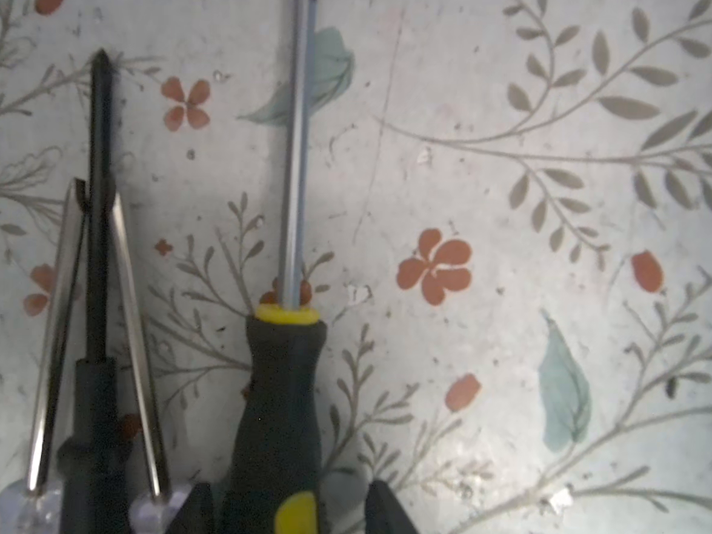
What's the camera's distance to the spot at pixel (328,277), in inches?
4

Compute the norm of the vector from the spot at pixel (671,204) to the spot at pixel (328,277). I need it in inches.
3

Distance of the spot at pixel (78,30) from the lens, in inches?
3

